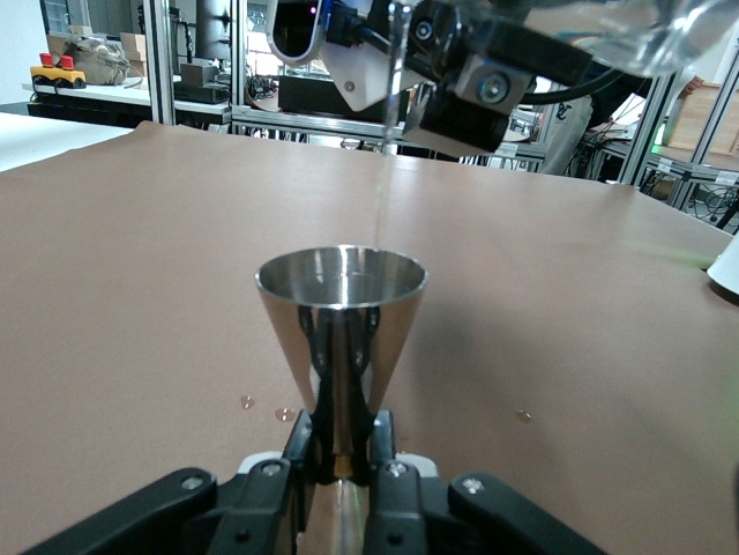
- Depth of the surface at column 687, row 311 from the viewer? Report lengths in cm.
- Close to 48.5 centimeters.
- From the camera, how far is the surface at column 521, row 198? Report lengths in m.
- About 0.863 meters from the camera.
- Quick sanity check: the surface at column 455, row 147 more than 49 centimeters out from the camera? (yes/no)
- no
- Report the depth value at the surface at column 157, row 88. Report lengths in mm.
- I'd estimate 1017 millimeters.
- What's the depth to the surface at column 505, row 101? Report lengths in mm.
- Estimated at 203 millimeters.
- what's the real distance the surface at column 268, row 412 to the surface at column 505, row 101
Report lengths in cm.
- roughly 21.5 centimeters
